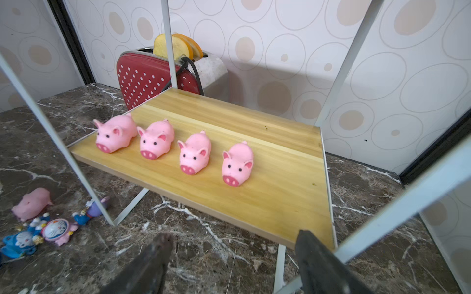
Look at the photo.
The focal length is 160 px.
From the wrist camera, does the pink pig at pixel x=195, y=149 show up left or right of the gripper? Left.
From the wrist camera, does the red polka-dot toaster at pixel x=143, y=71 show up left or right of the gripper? Left.
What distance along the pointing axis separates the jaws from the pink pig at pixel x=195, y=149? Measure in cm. 8.7 centimetres.
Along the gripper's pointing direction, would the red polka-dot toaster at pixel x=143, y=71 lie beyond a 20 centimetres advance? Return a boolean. True
